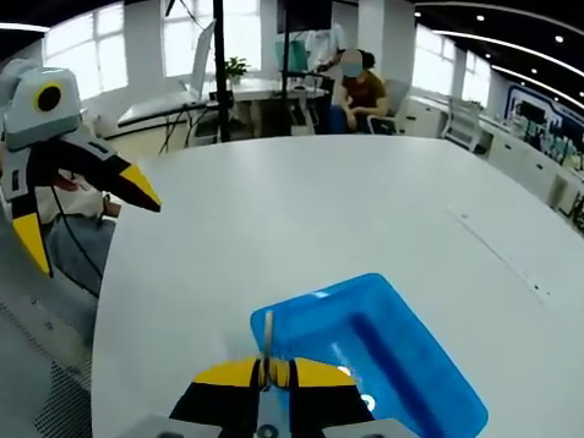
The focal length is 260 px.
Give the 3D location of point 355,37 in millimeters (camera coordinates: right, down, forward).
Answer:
(1172, -3197, 3627)

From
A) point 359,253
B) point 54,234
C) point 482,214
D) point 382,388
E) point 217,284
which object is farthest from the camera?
point 54,234

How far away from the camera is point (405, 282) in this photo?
0.282 meters

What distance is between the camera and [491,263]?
31.3cm

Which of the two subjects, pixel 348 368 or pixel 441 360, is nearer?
pixel 441 360

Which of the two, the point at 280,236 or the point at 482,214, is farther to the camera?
the point at 482,214

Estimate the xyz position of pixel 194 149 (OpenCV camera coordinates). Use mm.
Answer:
(-251, -183, 621)

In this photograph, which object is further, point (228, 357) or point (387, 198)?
point (387, 198)

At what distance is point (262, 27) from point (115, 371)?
4.368 metres

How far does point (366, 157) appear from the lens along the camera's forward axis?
62.2cm

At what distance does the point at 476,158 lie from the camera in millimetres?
805

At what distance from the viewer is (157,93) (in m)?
3.228

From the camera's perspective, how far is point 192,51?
120.34 inches

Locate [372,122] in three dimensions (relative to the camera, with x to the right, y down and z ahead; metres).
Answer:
(0.652, -0.770, 1.901)

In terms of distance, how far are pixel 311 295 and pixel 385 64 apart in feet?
14.318

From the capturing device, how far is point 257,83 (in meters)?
2.492

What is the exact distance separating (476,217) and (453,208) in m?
0.056

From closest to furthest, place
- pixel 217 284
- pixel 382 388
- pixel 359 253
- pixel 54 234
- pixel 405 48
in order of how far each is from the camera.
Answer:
pixel 382 388 < pixel 217 284 < pixel 359 253 < pixel 54 234 < pixel 405 48

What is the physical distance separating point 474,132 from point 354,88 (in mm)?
1398

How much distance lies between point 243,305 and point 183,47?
410.1cm

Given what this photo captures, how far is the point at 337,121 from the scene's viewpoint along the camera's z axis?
6.493ft

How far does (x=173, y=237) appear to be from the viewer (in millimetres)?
325

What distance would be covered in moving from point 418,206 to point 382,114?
169.7 centimetres
